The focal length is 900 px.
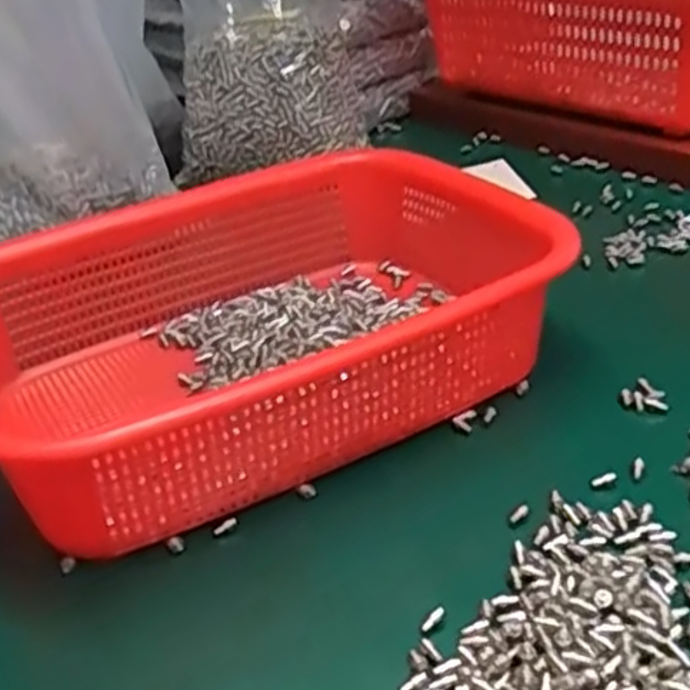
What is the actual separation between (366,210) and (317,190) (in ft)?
0.104

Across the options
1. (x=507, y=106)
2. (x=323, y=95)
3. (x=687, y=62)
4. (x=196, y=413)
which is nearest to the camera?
(x=196, y=413)

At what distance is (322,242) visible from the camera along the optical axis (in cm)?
55.0

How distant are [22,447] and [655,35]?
1.680 feet

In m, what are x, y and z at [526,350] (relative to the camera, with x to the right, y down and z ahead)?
(0.086, 0.003, 0.432)

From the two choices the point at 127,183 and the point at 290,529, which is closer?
the point at 290,529

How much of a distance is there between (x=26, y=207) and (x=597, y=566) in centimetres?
41.2

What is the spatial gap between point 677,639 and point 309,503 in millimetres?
154

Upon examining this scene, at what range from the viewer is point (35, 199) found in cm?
55.8

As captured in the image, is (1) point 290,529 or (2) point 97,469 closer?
(2) point 97,469

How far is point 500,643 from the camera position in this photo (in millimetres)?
307

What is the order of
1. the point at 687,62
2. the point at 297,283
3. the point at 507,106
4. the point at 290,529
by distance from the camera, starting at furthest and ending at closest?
the point at 507,106
the point at 687,62
the point at 297,283
the point at 290,529

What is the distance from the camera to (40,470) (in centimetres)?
32.3

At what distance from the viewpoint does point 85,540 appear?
35.3 cm

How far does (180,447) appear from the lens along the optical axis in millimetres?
339

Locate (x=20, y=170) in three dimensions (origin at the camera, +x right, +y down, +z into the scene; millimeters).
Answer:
(-216, -116, 594)

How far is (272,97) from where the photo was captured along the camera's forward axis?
0.651 m

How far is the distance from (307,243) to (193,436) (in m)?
0.232

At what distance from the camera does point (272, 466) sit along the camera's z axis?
37.1cm

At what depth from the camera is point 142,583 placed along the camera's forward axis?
0.361 metres

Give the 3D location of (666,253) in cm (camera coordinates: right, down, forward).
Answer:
(19.5, -5.6, 55.0)

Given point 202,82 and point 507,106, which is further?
point 507,106

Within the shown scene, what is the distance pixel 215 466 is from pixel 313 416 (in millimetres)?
44
